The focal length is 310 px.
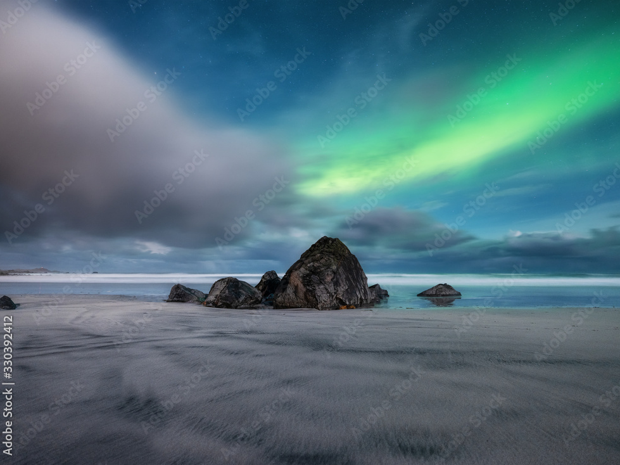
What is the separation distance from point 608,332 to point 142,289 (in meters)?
17.8

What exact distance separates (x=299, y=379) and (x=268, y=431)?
67cm

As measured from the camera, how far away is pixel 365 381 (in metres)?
1.99

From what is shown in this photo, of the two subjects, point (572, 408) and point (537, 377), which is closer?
point (572, 408)

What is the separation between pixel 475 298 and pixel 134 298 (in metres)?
11.4

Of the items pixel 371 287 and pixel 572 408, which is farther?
pixel 371 287

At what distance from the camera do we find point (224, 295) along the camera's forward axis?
7.83m

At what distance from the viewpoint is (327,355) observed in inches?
105

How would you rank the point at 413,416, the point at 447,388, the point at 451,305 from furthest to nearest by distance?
the point at 451,305 → the point at 447,388 → the point at 413,416

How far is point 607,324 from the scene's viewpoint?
4.40 m

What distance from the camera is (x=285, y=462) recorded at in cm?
115

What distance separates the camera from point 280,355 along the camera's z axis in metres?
2.64

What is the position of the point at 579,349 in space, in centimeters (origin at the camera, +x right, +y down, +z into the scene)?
(248, 109, 286)

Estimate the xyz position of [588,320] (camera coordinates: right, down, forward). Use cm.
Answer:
(437, 140, 487)

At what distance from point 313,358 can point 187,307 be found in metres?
5.61

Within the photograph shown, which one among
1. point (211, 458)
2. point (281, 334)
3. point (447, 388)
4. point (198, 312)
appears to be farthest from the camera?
point (198, 312)

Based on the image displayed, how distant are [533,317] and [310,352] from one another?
4.67 metres

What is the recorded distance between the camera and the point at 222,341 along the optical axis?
10.5ft

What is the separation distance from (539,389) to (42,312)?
290 inches

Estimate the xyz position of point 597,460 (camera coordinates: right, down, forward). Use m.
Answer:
(1.05, 0.84, 1.14)

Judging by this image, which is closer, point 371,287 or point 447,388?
point 447,388

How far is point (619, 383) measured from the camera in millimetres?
1962

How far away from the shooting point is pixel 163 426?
4.61 ft
